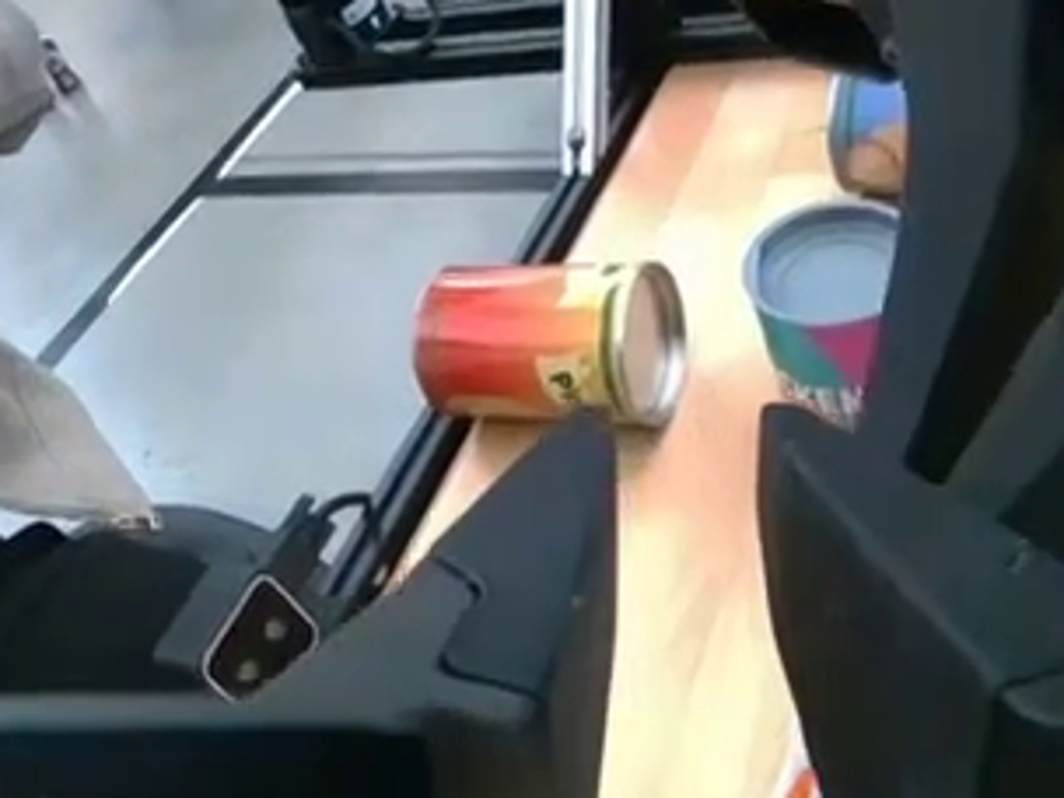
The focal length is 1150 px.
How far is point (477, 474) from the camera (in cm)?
49.5
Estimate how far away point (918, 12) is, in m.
0.144
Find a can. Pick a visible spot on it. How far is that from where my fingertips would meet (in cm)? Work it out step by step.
Where the fingertips would meet: at (704, 461), depth ~ 10.9 cm
Can: at (547, 341), depth ~ 45.8 cm
Forward = object depth - fingertip depth = 45.8 - 10.9 = 34.9 cm
Right of the fingertips ~ -2.9 cm
Down from the fingertips ~ 1.1 cm
Straight-line distance = sqrt(forward**2 + right**2 + down**2) = sqrt(34.9**2 + (-2.9)**2 + 1.1**2) = 35.0 cm
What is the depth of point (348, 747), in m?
0.035
